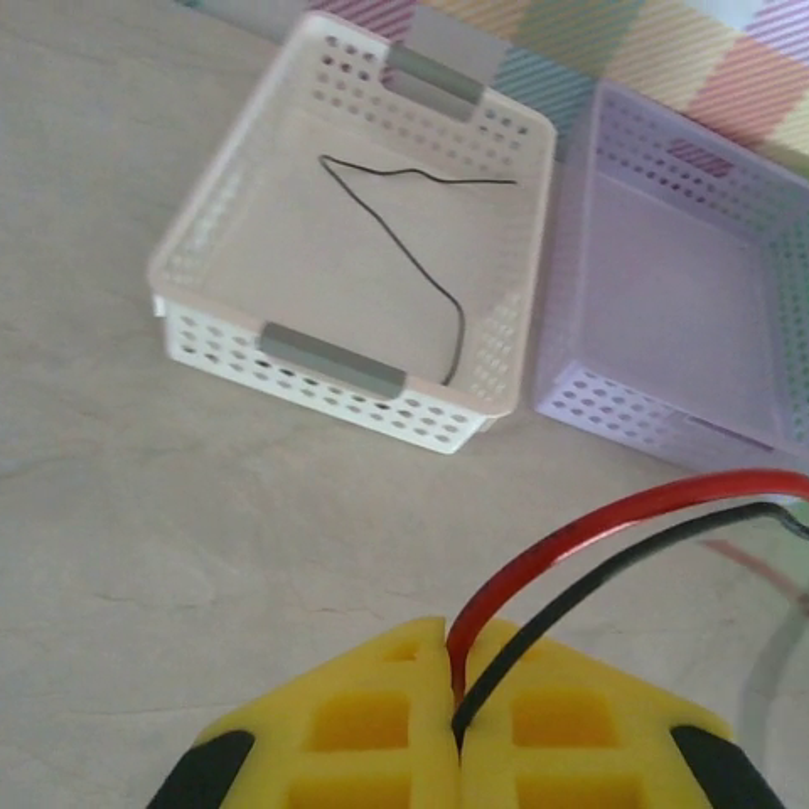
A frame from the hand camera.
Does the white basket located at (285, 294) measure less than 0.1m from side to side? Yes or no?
no
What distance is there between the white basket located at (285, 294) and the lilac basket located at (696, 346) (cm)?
Looks like 35.7cm.
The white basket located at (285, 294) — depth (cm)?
Around 45.2cm.
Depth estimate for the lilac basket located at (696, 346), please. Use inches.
I'd say 23.0in.
